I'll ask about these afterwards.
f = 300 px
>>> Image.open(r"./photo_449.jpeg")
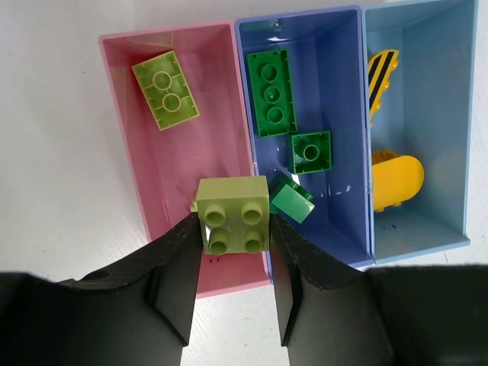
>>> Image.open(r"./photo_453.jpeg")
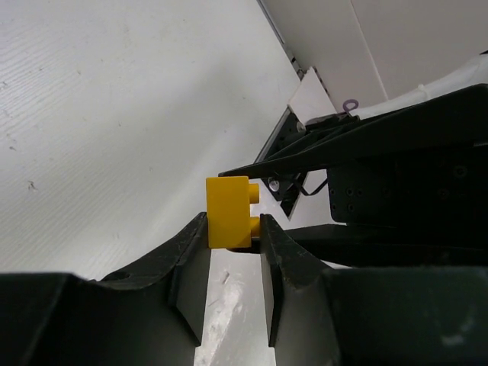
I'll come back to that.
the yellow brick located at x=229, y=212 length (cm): 3.4
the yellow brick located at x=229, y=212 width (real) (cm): 2.0
